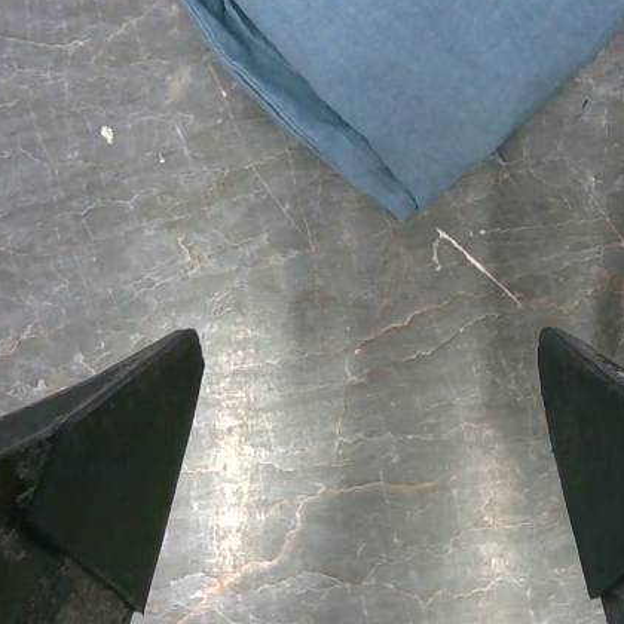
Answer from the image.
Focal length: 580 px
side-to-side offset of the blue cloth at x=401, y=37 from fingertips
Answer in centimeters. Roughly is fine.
Right by 2 centimetres.
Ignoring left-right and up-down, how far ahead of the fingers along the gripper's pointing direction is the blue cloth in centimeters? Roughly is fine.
About 22 centimetres.
